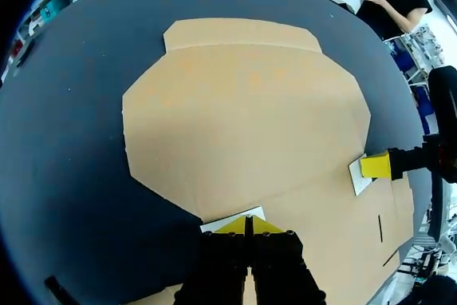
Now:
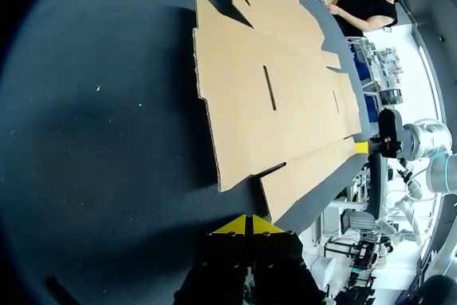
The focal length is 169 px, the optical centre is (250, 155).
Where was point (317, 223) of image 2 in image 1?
hidden
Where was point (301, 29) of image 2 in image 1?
[329, 154]
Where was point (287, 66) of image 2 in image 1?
hidden
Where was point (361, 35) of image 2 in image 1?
[399, 31]
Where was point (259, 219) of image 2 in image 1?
on the gripper
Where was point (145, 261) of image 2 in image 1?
on the gripper
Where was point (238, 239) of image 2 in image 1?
on the gripper
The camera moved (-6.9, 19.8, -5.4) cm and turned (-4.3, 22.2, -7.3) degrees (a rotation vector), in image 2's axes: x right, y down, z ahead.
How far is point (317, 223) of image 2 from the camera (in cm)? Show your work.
Match in image 1: hidden, so can't triangulate
Depth by eye: about 175.0 cm
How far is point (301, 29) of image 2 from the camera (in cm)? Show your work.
Match in image 1: (329, 154)
Lens distortion: too large to triangulate
Depth by eye: about 21.1 cm
